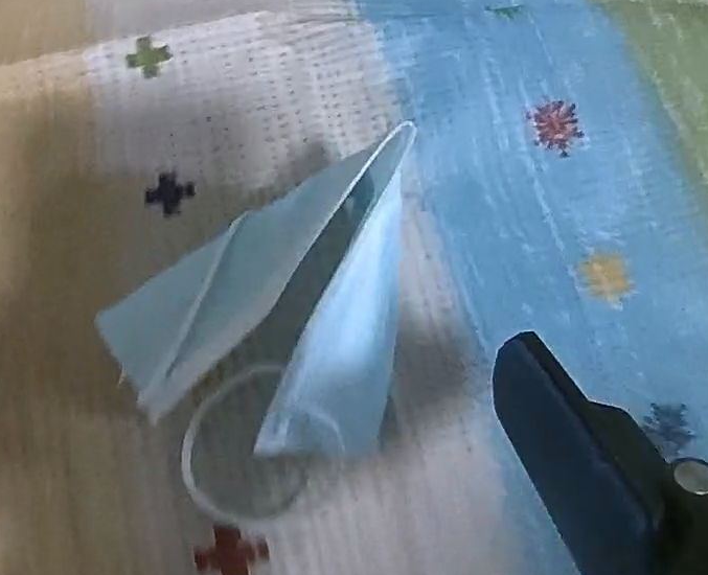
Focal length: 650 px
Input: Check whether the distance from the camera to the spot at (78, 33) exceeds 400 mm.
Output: no
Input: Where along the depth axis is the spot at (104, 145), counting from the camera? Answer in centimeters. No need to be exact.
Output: around 21 cm
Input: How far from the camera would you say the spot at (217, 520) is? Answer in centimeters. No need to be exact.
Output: around 17 cm
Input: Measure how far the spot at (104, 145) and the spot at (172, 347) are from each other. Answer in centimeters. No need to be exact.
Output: around 9 cm
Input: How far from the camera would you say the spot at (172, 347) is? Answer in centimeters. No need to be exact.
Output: around 16 cm
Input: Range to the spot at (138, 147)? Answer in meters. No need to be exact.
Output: around 0.21 m
